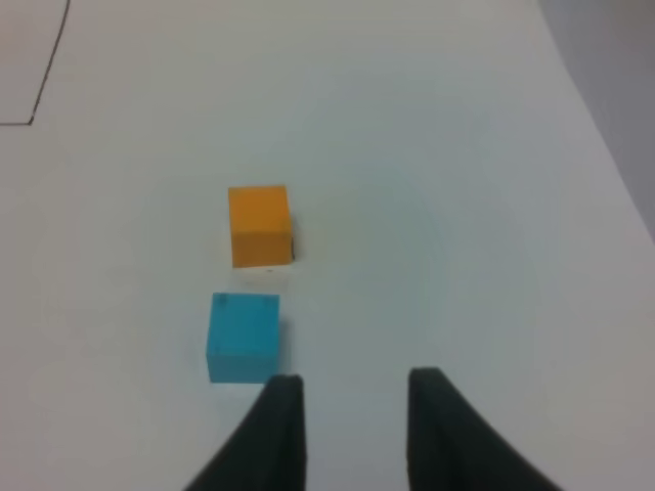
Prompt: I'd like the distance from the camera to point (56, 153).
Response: 48.6 cm.

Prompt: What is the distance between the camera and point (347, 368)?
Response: 38.6 cm.

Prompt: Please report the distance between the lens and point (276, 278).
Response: 42.6 cm.

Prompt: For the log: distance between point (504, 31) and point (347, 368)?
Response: 42.7 cm.

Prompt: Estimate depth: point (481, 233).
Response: 46.4 cm.

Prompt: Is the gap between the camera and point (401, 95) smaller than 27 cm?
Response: No.

